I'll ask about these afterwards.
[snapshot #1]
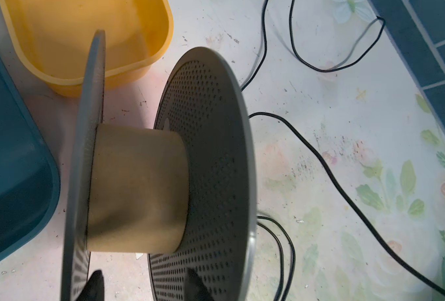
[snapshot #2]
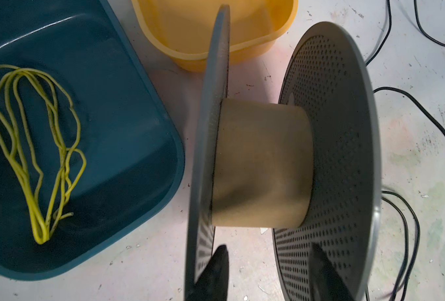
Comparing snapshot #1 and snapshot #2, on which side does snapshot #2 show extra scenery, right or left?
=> Left.
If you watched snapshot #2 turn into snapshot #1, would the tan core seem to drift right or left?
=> Left.
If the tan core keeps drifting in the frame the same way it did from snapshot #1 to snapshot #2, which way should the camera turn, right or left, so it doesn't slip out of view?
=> Right.
